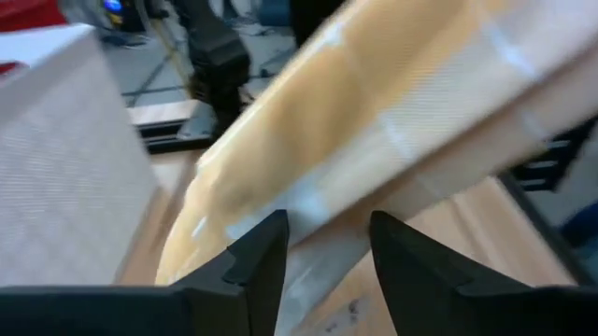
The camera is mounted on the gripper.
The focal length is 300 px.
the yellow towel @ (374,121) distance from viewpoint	9.5 cm
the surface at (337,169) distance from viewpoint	10.3 cm
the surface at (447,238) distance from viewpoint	32.7 cm
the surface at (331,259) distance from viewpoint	12.1 cm
